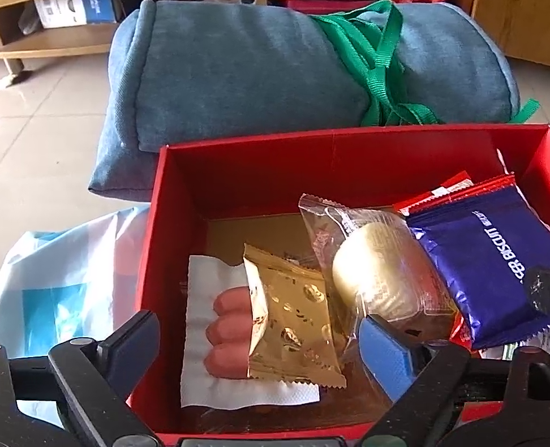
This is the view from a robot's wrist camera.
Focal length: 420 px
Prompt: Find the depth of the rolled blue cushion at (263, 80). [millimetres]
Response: 295 mm

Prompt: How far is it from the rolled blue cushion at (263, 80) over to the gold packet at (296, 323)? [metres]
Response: 0.179 m

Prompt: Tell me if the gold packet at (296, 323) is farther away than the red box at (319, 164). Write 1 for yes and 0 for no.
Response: 0

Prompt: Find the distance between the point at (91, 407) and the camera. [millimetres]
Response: 70 mm

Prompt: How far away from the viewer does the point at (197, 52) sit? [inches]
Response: 11.4 in

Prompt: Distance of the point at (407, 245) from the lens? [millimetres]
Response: 236 mm

